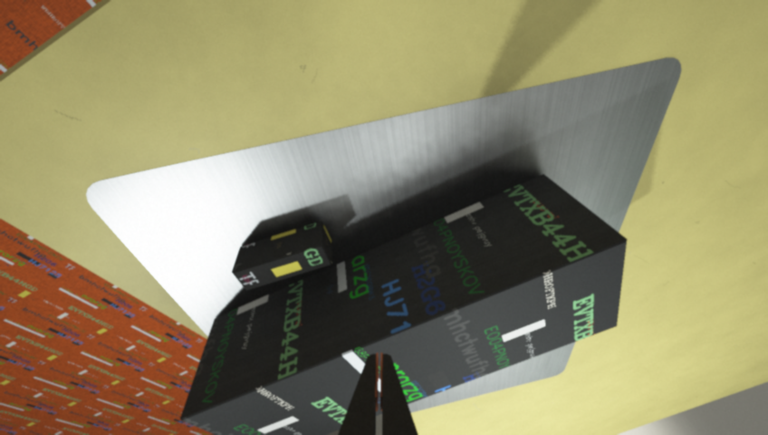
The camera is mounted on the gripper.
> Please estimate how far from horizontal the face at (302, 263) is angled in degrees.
0°.
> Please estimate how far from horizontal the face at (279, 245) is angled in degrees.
90°.
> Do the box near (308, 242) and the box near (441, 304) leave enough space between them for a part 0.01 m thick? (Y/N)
Y.
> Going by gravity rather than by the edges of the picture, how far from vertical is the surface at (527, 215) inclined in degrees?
0°.
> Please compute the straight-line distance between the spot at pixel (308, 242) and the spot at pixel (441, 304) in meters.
0.08 m.
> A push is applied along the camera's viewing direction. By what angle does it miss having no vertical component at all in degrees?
54°.
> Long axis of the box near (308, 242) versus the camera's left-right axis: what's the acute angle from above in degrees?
14°.
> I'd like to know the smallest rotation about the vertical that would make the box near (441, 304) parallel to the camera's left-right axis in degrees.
23°.
